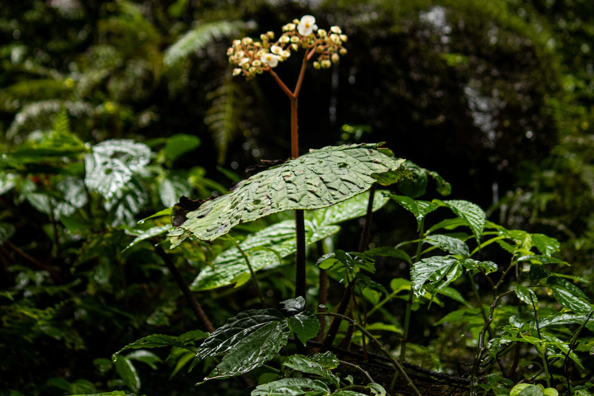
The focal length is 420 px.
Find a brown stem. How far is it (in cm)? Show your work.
Position in the image: (185, 290)
Edge pixels: (157, 245), (212, 332)
Span in the image = √((212 − 157)² + (332 − 245)²) = 103 px
True span ≈ 9.6 cm
Distance from the camera = focal length × true span / span in the image = 420 × 9.6 / 103 = 39.1 cm
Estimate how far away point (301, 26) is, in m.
0.386
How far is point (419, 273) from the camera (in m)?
0.296
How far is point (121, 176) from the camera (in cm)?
48.6
